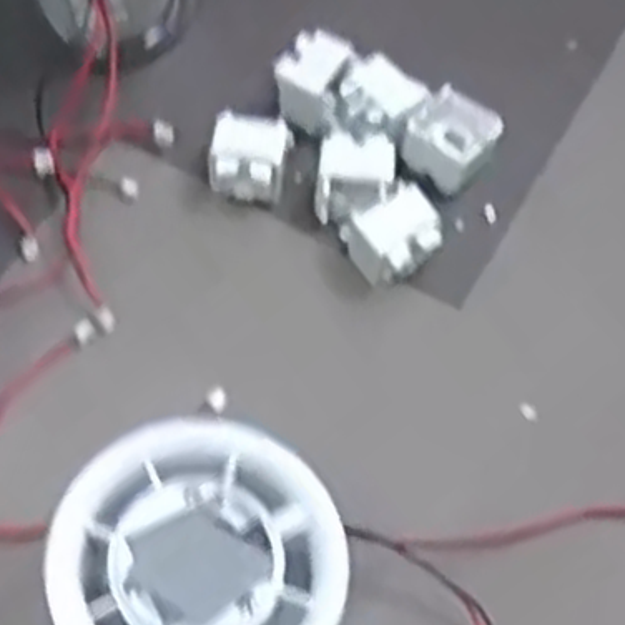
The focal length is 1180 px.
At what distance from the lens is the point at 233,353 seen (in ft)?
1.013

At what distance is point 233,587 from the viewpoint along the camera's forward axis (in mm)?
222

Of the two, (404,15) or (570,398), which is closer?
(570,398)

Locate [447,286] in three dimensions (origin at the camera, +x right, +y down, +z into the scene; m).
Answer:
(0.036, -0.007, 0.317)

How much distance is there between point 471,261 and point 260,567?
127mm

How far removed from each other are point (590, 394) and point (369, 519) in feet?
0.210

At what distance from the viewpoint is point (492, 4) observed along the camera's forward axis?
363mm

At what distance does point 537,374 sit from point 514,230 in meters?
0.044

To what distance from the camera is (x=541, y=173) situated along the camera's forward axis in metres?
0.336

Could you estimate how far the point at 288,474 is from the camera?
236mm

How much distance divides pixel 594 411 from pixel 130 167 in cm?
14.1

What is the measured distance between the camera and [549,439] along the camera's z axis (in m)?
0.298

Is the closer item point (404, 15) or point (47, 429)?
point (47, 429)

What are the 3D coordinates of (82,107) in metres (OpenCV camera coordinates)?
(-0.064, -0.058, 0.328)

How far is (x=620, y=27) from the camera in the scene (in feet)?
1.183

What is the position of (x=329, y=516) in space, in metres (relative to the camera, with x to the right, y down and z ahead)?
(0.003, 0.040, 0.233)

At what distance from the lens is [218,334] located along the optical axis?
31.0 cm

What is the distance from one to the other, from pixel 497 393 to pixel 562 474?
2.6 cm

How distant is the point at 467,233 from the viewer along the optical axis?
32.6 centimetres

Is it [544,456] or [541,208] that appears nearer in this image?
[544,456]

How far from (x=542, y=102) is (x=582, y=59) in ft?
0.072
